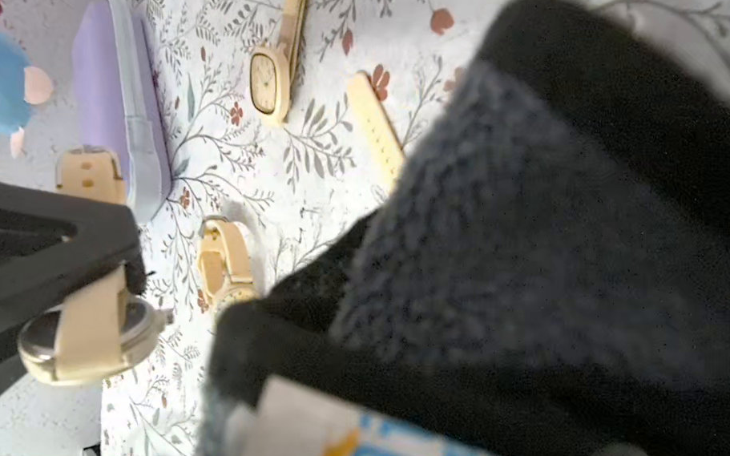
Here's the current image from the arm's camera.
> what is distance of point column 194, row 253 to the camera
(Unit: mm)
397
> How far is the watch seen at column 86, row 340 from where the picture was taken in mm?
101
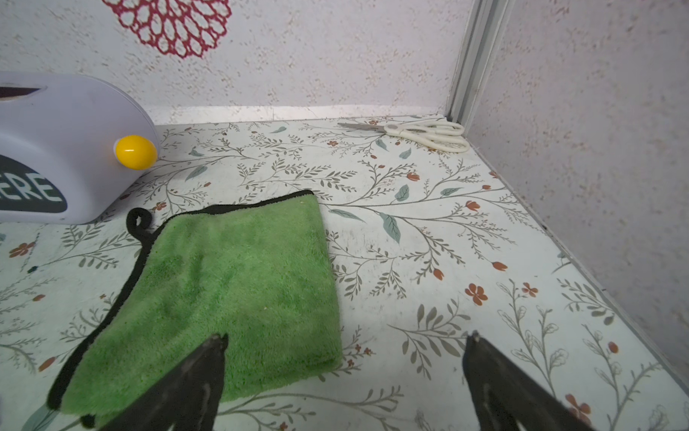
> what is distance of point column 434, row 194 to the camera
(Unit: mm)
290
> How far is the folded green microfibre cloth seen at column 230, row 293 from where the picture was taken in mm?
184
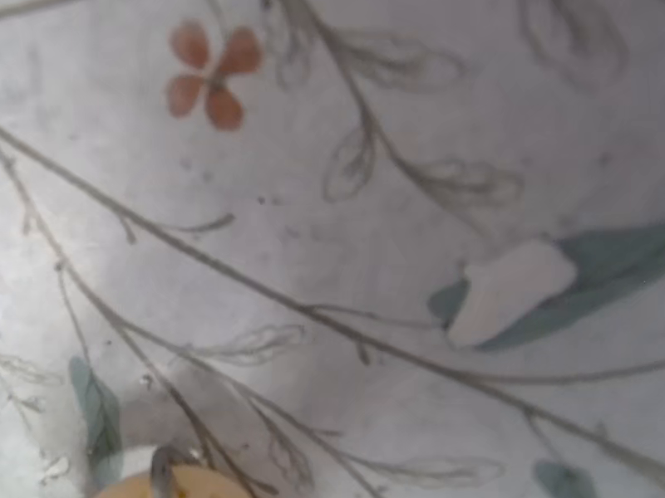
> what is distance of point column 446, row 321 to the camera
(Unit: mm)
90
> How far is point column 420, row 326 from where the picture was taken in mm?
90
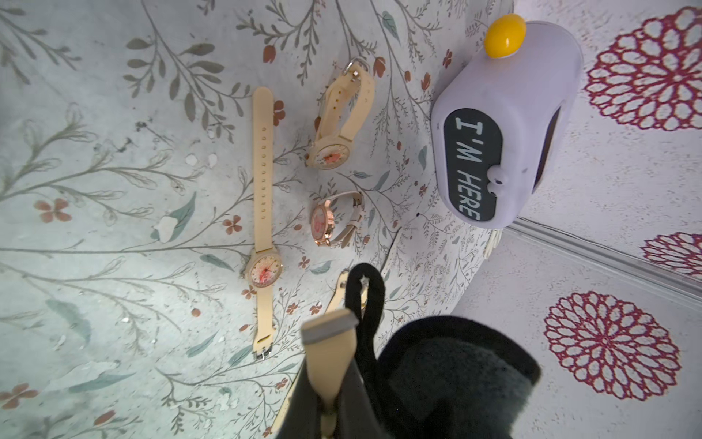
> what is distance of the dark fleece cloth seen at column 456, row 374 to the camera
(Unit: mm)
105
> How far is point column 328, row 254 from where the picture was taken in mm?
253
